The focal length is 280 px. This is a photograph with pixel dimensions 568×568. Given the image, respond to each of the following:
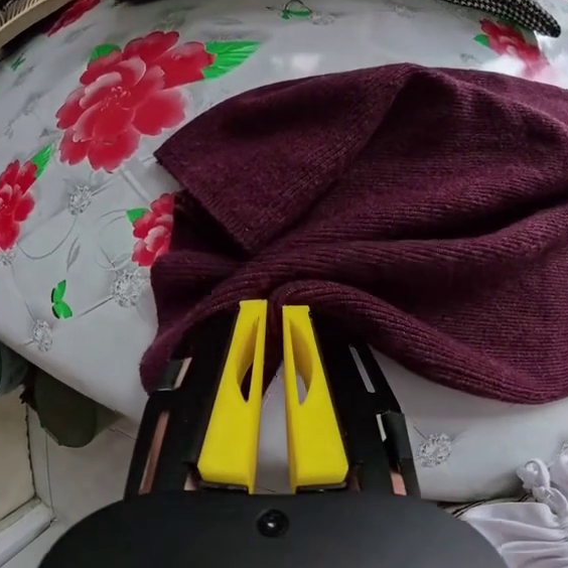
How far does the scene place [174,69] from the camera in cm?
26.8

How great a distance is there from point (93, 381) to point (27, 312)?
126 millimetres

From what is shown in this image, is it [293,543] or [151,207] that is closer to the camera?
[293,543]

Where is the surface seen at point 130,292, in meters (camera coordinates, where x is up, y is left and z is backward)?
(-0.006, 0.145, -0.244)

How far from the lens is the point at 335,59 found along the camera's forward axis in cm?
25.3

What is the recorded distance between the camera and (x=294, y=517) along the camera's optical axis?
0.145 ft

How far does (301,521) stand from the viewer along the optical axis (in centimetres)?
4.4

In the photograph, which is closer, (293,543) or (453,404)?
(293,543)

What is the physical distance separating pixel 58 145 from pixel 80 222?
134 mm

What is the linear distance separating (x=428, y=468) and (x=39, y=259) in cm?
47.1

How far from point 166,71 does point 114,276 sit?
9.89 inches

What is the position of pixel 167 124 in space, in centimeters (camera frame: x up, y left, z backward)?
(17.2, 12.2, -26.1)

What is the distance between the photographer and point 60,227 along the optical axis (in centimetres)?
26.1

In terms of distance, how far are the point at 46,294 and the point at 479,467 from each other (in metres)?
0.504

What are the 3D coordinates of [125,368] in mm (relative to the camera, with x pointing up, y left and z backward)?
(-79, 153, -239)

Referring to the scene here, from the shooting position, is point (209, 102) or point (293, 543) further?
point (209, 102)

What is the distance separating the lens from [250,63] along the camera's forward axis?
0.853ft

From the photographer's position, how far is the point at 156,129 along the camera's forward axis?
262mm

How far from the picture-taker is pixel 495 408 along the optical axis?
0.681 ft

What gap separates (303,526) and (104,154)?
0.363 meters

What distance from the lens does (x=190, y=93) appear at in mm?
263
